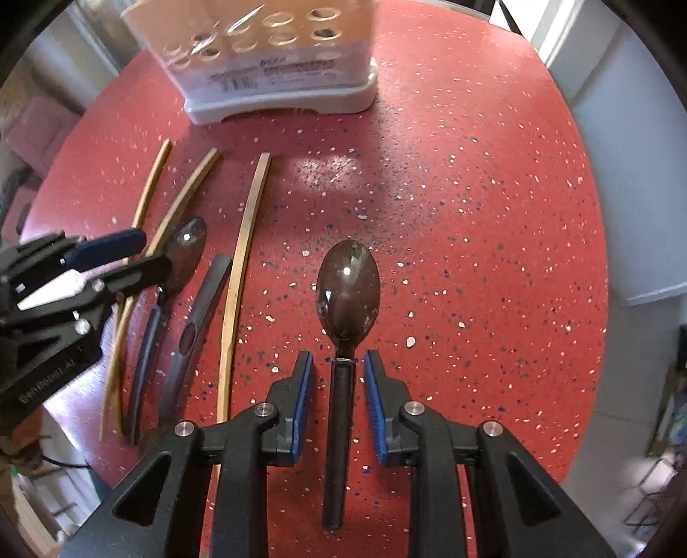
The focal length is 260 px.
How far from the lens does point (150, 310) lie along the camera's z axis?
13.4cm

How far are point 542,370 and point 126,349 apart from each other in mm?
265

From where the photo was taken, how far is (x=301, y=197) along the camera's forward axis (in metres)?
0.145

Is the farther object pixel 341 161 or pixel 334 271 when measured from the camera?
pixel 341 161

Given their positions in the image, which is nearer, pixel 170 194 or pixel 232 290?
pixel 232 290

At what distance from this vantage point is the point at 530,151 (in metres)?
0.146

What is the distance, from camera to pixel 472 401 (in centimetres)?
12.1

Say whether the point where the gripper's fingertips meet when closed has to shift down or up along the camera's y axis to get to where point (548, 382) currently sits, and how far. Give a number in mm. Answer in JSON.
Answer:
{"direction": "down", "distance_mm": 20}

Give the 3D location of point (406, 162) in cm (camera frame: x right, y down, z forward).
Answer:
(4.3, -8.1, 14.7)

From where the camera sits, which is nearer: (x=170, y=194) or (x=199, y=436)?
(x=199, y=436)

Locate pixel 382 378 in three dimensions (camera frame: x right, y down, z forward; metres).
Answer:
(0.017, 0.032, 0.095)

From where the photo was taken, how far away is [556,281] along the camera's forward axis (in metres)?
0.128

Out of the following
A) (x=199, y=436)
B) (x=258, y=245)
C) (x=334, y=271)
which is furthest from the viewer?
(x=258, y=245)

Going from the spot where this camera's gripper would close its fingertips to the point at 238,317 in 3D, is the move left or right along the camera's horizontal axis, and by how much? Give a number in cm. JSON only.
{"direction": "left", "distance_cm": 5.4}

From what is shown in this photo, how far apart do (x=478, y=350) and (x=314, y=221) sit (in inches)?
4.52

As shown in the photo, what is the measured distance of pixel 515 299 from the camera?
12.9cm

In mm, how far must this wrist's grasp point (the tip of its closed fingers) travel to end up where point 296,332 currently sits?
27

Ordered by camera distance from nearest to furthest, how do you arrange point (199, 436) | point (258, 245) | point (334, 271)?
point (199, 436) → point (334, 271) → point (258, 245)

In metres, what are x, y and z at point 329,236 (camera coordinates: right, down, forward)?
(-0.004, -0.030, 0.140)

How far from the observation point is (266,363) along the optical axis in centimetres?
13.0

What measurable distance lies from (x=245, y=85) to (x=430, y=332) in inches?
7.27

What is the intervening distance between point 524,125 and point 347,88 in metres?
0.161

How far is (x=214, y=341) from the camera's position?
0.131 m

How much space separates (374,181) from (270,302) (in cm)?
9.1

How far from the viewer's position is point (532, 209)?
0.451ft

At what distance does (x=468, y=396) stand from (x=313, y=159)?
0.165 m

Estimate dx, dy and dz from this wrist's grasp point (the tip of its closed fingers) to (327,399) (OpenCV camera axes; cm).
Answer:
(-0.6, 1.7, -0.4)
